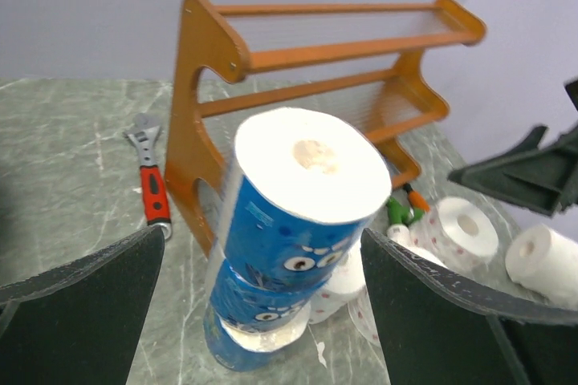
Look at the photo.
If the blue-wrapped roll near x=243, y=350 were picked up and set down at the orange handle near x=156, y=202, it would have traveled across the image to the left.
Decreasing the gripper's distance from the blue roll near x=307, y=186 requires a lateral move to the right.
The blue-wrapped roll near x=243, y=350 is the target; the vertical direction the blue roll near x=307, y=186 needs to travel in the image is down.
